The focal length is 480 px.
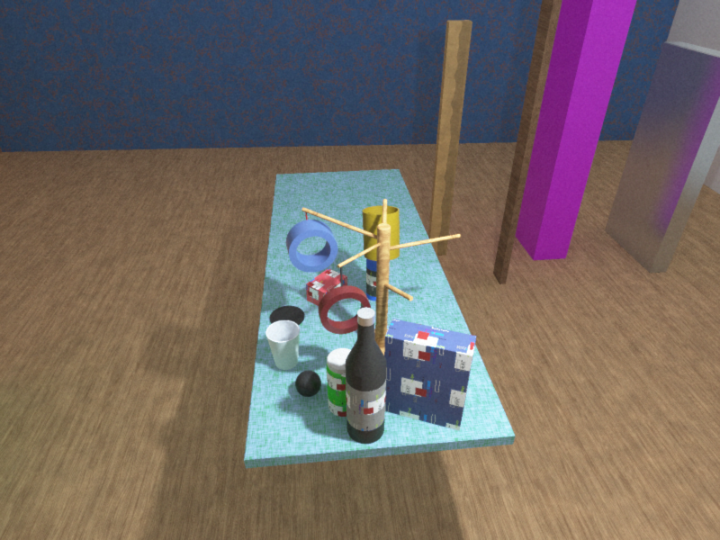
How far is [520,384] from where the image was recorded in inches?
76.94

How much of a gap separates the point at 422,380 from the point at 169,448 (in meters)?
1.186

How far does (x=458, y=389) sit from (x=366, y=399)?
17.9 cm

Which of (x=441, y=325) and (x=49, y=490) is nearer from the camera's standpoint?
(x=441, y=325)

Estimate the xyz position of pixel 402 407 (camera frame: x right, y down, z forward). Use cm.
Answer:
(8.8, 28.3, 99.8)

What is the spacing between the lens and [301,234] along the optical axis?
1.023 m

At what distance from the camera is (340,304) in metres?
1.329

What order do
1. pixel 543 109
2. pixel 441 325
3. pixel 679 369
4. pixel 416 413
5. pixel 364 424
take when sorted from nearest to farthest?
pixel 364 424, pixel 416 413, pixel 441 325, pixel 679 369, pixel 543 109

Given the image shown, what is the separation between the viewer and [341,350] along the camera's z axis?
97.4cm

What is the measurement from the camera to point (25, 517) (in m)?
1.505

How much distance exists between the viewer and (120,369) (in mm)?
2035

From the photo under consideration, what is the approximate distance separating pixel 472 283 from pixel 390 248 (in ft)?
5.294

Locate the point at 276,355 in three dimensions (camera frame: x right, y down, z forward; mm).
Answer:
(-189, 195, 1098)

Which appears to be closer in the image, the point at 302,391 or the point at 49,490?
the point at 302,391

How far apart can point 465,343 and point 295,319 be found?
1.732 ft

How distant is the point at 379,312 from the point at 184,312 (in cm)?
153.8

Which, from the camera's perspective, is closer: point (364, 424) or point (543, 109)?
point (364, 424)

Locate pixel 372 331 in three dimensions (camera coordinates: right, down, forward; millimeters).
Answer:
(21, 106, 830)

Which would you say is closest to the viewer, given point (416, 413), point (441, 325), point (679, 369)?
point (416, 413)

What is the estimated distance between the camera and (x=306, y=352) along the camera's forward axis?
1173 mm

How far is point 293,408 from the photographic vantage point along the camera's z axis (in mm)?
1031

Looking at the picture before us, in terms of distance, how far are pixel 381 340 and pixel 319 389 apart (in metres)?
0.199

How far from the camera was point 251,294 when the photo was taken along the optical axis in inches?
97.21
